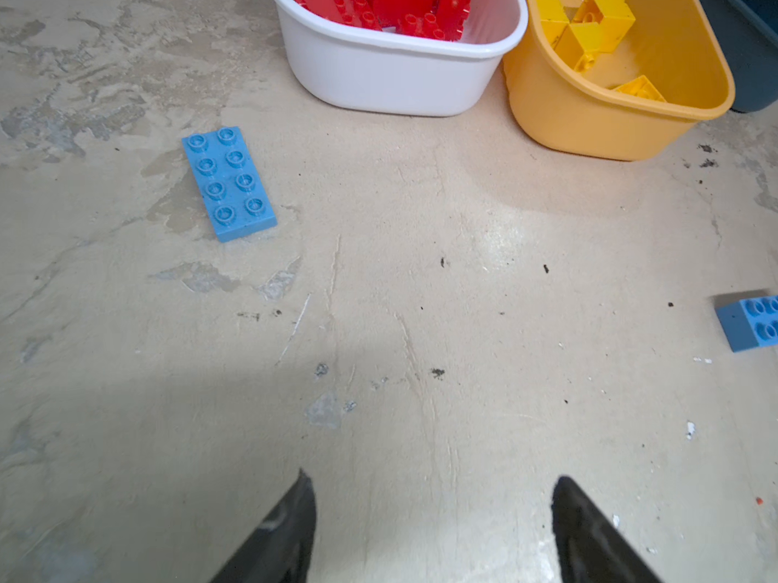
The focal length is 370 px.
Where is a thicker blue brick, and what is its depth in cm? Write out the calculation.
Pixel: (769, 320)
Endpoints: (765, 297), (774, 344)
Apparent span = sqrt((774 - 765)^2 + (344 - 297)^2) = 48 px
Physical span: about 3.3 cm
Distance = focal length * physical span / apparent span = 370 * 3.3 / 48 = 25.4 cm
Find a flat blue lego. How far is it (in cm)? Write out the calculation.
Pixel: (228, 183)
Endpoints: (210, 132), (249, 234)
Apparent span = sqrt((249 - 210)^2 + (234 - 132)^2) = 109 px
Physical span: about 6.5 cm
Distance = focal length * physical span / apparent span = 370 * 6.5 / 109 = 22.1 cm
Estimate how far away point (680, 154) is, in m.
0.333
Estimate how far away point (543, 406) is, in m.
0.215
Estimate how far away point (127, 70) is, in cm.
23.0
